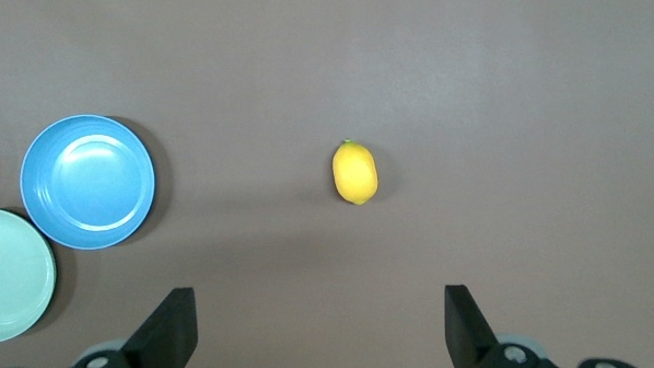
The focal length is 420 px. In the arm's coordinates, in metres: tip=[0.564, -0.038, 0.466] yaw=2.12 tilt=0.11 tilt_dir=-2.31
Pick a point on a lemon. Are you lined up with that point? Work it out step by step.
Lemon: pixel (352, 162)
Where the gripper would land: (348, 180)
Gap right in the image ≈ 0.006 m
Gap up in the image ≈ 0.025 m
Image right, in the arm's axes = (cos(yaw), sin(yaw)) = (cos(2.12), sin(2.12)) = (-0.522, 0.853)
Image up, in the arm's axes = (-sin(yaw), cos(yaw)) = (-0.853, -0.522)
Move = gap right * image right + gap up * image up = 0.006 * (-0.522, 0.853) + 0.025 * (-0.853, -0.522) = (-0.024, -0.008) m
Target = tip + move = (0.564, -0.038) + (-0.024, -0.008) = (0.540, -0.046) m
Distance to move = sqrt((-0.024)^2 + (-0.008)^2) = 0.025 m
Lined up (within 0.02 m)? 0.025 >= 0.02, so no
